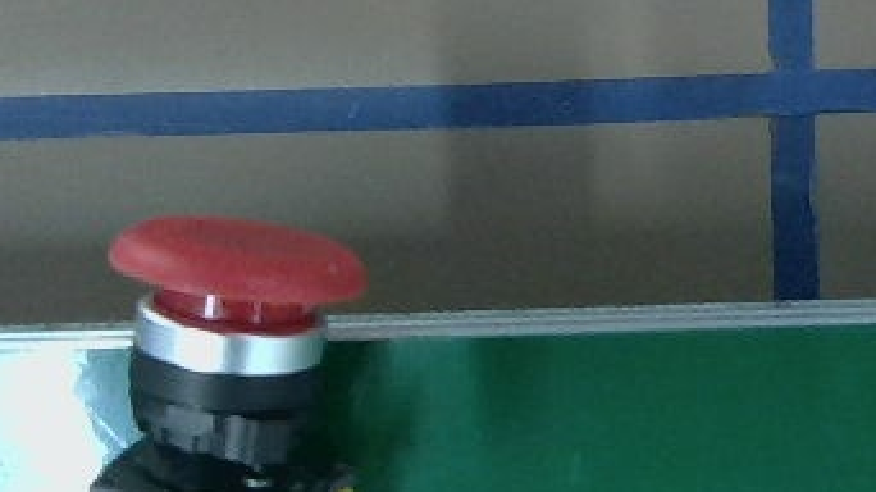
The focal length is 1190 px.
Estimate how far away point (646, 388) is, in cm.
20.3
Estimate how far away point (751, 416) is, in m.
0.202
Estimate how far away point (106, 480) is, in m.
0.196
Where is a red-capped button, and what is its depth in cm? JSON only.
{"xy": [221, 270], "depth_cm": 19.4}
